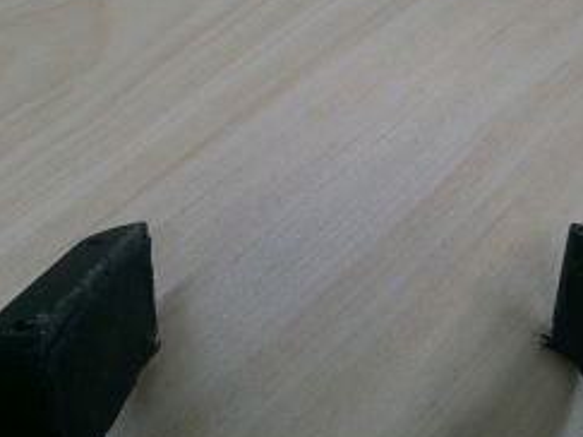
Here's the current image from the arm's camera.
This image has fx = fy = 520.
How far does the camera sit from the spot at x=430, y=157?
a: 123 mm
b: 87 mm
a
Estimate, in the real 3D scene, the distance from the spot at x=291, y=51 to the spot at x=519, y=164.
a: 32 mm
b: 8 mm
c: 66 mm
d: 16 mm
c
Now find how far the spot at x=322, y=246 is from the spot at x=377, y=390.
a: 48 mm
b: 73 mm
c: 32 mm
c
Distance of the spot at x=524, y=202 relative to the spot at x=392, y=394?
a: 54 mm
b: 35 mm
a
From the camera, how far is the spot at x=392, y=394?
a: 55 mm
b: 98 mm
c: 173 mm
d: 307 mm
b
